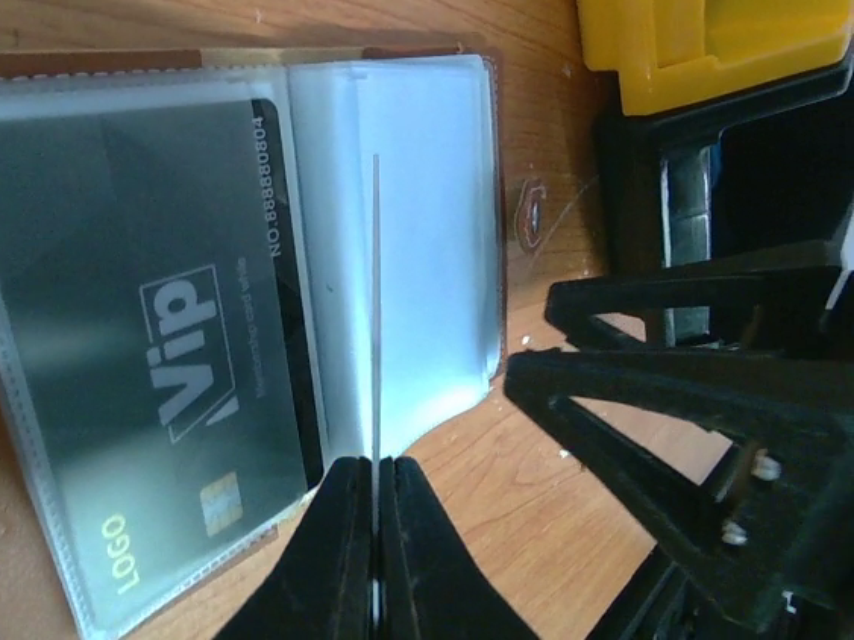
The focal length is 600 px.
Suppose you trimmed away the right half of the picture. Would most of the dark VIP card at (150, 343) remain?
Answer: yes
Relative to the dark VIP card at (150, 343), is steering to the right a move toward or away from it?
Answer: away from
